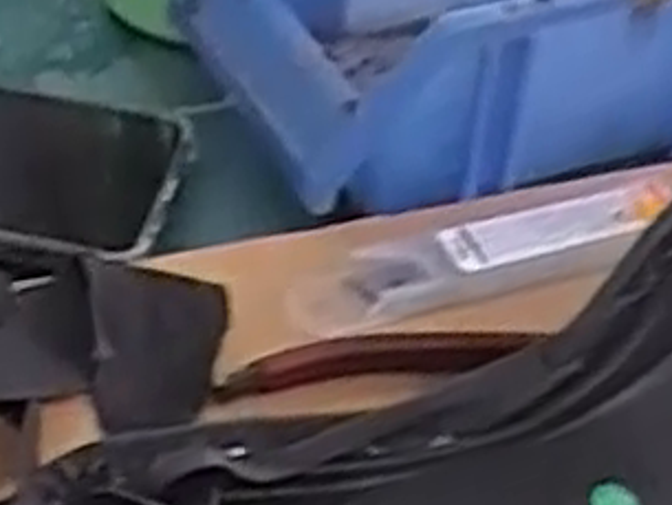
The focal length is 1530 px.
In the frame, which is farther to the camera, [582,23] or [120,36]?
[120,36]

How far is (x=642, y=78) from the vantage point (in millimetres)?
485

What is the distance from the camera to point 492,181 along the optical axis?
1.566 ft

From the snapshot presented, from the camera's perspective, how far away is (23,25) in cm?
56.1

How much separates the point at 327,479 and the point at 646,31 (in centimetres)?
20.9

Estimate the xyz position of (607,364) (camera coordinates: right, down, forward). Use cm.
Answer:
(6.2, 2.6, 35.4)

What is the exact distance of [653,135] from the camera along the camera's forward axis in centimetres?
50.1

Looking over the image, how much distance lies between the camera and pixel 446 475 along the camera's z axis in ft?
1.107

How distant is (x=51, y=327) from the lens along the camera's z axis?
1.320ft

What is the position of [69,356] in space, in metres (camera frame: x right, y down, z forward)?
(-0.069, 0.027, 0.396)

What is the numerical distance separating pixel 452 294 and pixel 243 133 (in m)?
0.133

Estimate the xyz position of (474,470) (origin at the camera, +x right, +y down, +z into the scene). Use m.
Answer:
(0.031, 0.048, 0.338)

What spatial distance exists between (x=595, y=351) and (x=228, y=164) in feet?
0.633

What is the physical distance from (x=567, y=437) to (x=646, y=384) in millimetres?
26

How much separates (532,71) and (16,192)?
6.17 inches

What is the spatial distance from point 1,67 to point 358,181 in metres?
0.159

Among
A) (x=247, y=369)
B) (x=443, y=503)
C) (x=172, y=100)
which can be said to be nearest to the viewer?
(x=443, y=503)

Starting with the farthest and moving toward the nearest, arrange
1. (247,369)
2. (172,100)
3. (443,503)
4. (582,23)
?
(172,100)
(582,23)
(247,369)
(443,503)

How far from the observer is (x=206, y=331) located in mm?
408

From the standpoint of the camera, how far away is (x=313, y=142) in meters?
0.453

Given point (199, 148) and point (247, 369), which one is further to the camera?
point (199, 148)

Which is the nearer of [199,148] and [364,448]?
[364,448]

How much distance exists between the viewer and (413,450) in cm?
34.0
